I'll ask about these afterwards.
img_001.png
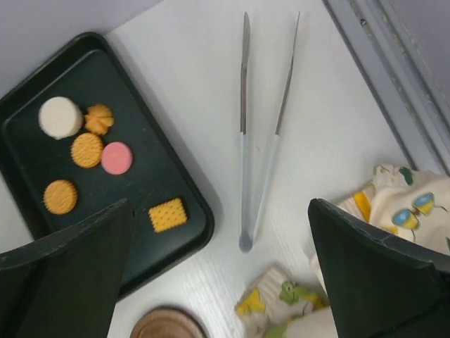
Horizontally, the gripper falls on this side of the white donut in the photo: right
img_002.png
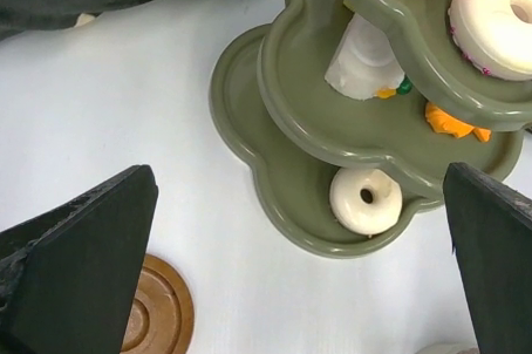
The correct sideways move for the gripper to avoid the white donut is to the left.
